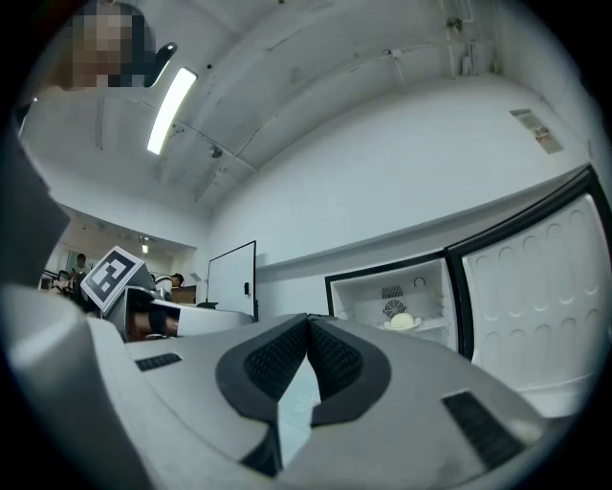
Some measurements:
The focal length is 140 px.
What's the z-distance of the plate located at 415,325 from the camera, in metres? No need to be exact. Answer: Roughly 0.34 m.
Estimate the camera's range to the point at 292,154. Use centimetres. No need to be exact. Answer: Looks like 162 cm.
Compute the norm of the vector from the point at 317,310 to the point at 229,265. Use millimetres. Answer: Best guess: 1094 mm.
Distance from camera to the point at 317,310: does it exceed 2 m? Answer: No.
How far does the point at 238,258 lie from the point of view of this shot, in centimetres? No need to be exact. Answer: Roughly 145 cm from the viewpoint.
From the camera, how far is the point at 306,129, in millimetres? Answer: Roughly 1529 mm from the viewpoint.
